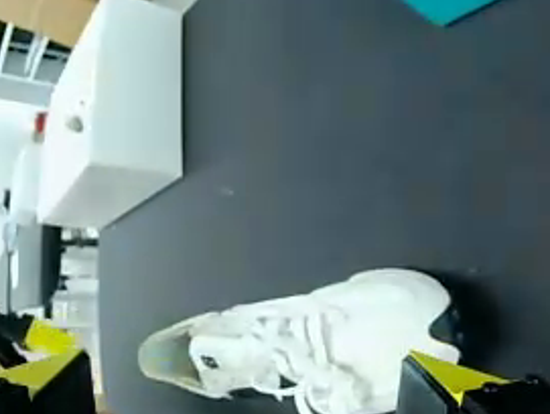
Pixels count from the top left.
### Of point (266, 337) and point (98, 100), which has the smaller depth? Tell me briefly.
Point (266, 337) is the nearer one.

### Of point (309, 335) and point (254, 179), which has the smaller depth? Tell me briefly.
Point (309, 335) is the nearer one.

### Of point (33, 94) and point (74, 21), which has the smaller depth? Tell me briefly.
Point (74, 21) is the nearer one.

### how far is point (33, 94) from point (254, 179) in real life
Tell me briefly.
approx 513.8 centimetres

